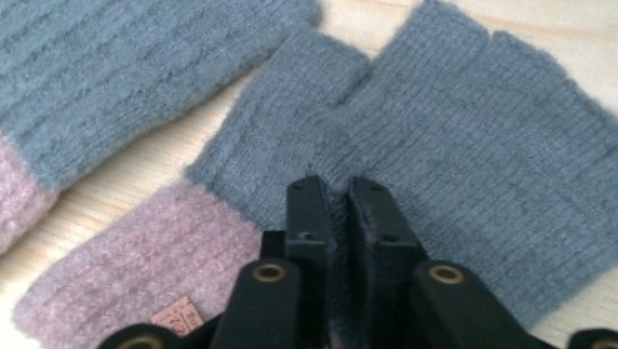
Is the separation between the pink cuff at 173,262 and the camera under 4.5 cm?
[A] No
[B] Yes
A
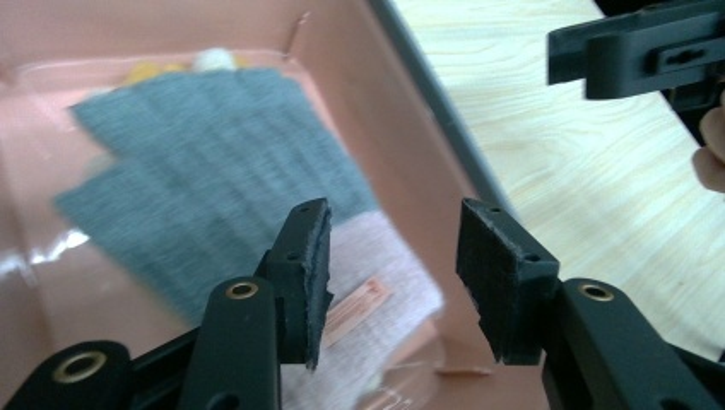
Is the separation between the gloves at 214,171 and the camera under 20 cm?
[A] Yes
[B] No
A
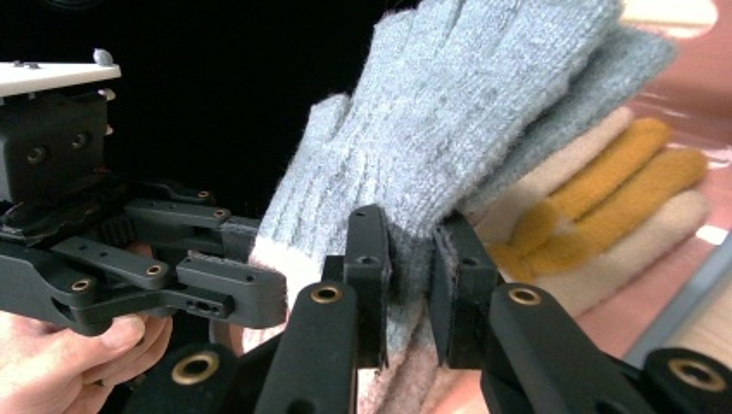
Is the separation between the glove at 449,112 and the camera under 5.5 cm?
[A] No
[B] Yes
A
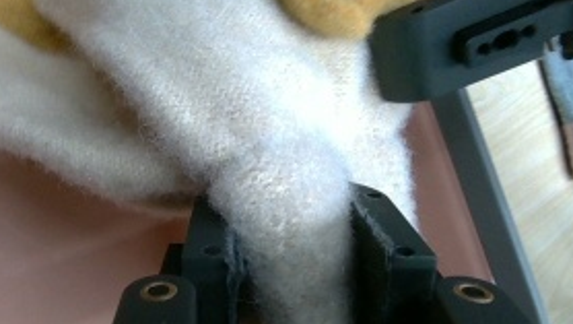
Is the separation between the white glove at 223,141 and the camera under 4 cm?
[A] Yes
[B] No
B
